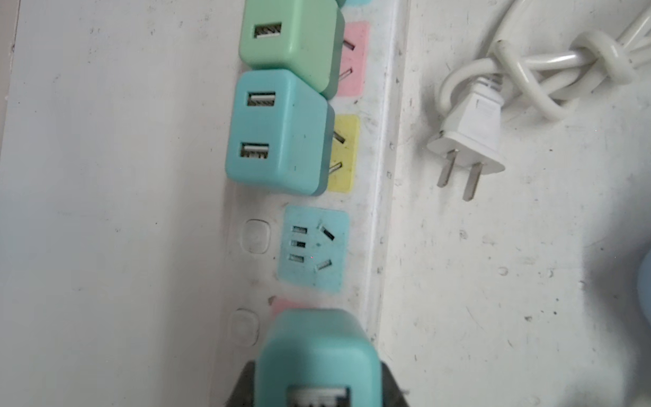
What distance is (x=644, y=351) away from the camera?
146 millimetres

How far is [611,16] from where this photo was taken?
15.2 cm

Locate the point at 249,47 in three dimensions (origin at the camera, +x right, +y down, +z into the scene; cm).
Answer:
(-2.9, -5.6, 13.1)

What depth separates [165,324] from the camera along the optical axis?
24.0cm

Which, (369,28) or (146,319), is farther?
(146,319)

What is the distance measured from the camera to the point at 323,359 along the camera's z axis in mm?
73

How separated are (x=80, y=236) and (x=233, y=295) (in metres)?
0.174

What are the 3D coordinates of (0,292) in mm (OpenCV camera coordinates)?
(-289, 73, 315)

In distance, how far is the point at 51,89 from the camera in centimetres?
30.3

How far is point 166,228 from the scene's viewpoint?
243 mm

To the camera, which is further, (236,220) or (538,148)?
(236,220)

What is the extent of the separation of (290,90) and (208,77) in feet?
0.440

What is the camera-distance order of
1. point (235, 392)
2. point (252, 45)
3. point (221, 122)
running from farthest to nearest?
point (221, 122) → point (252, 45) → point (235, 392)

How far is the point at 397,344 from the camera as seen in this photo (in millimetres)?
182

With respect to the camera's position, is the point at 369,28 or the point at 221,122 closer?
the point at 369,28

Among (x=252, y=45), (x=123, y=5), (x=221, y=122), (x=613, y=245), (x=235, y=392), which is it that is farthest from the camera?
(x=123, y=5)

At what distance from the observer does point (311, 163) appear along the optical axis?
145 millimetres

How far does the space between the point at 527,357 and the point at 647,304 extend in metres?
0.048

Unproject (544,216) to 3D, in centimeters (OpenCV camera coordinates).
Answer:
(9.6, 0.5, 16.0)

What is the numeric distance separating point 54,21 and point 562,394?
1.443 ft

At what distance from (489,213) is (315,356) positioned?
4.93 inches

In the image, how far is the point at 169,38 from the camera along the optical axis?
25.1 cm

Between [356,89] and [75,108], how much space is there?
0.849 feet
